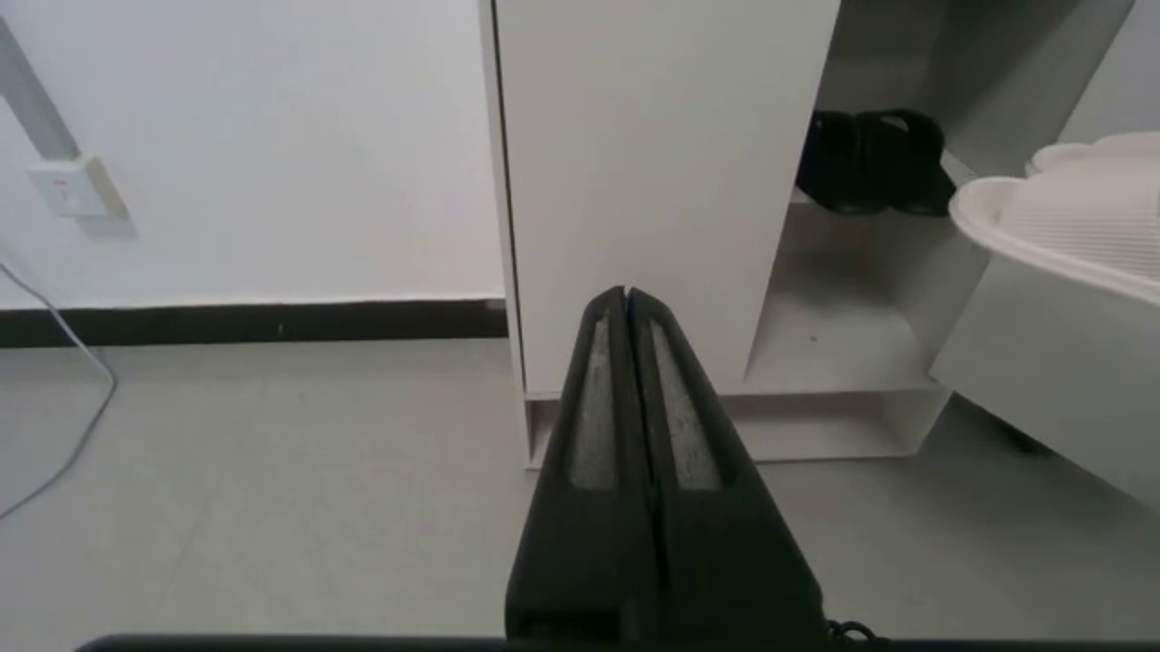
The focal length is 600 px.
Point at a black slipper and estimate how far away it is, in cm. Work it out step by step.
Position in the image: (899, 133)
Opposite edges: (866, 170), (939, 159)
Size in pixels = √((939 - 866)² + (170 - 159)²) = 74 px
Physical size ≈ 8.3 cm
Depth = focal length · physical size / size in pixels = 600 · 8.3 / 74 = 67.3 cm
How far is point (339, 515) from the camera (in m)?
0.753
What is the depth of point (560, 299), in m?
0.597
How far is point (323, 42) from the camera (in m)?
0.713
